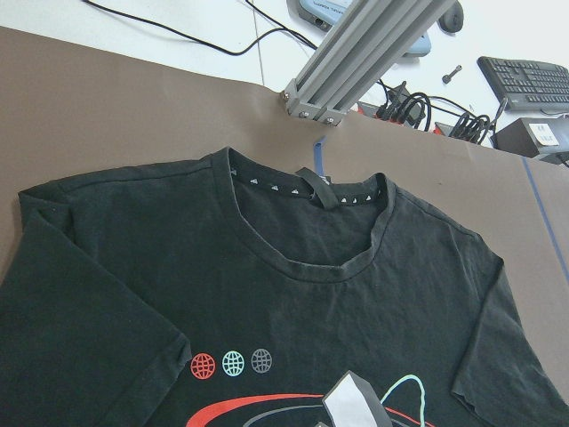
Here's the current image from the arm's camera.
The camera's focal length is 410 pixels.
(1) Which is nearest the camera out of point [157, 196] and point [319, 164]?
Solution: Point [157, 196].
(2) Need to know if point [412, 199] is further from the camera than point [103, 160].
Solution: Yes.
(3) I'd like the distance from the camera to point [305, 352]. Round it. Say it as you would aloud.
Solution: Thirty-four centimetres.
(4) what's the real distance point [390, 213] to point [305, 352]
Round it. Say it as you would aloud.
Solution: Eighteen centimetres.
(5) Point [390, 213] or point [118, 142], which one's closer?
Solution: Point [118, 142].
(6) Quick check: how far is point [319, 164] from point [412, 199]? Round it. Say it as you would aloud.
Solution: Twelve centimetres.
